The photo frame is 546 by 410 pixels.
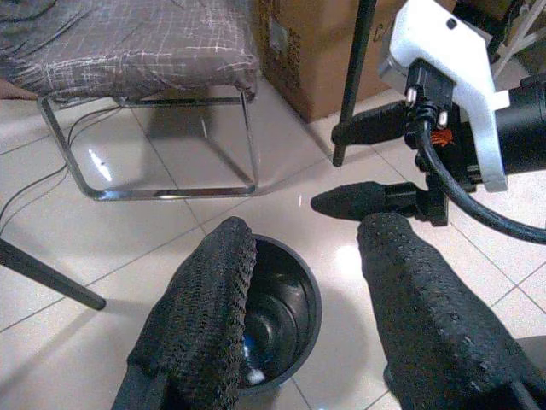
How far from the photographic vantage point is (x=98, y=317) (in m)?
0.746

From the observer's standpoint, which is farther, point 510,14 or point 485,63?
point 510,14

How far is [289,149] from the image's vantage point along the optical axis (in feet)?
3.189

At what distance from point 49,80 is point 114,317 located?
1.588 ft

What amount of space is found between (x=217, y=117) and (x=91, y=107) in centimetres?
38.4

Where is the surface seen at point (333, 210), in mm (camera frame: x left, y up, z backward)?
(-38, -4, -224)

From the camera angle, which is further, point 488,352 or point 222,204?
point 222,204

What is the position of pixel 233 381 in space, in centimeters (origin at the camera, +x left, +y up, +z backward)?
(0.8, -3.5, -6.8)

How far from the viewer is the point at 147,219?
0.868 metres

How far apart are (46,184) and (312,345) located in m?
0.820

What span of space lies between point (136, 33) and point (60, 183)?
514 mm

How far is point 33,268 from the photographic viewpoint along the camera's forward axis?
1.781 feet

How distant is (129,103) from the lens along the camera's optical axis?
1.051m

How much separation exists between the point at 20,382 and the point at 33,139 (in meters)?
0.644

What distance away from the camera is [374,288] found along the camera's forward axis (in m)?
0.089

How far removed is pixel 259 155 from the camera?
96.3 centimetres

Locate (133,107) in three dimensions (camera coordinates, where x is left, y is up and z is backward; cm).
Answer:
(43.0, 29.6, -104.4)

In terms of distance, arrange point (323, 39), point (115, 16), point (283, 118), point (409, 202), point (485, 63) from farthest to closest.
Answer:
point (283, 118) → point (323, 39) → point (115, 16) → point (409, 202) → point (485, 63)

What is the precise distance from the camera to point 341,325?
73.4 centimetres

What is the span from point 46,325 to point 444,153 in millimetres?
851

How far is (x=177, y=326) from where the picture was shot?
6.3 cm

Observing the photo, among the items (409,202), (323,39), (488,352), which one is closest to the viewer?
(488,352)
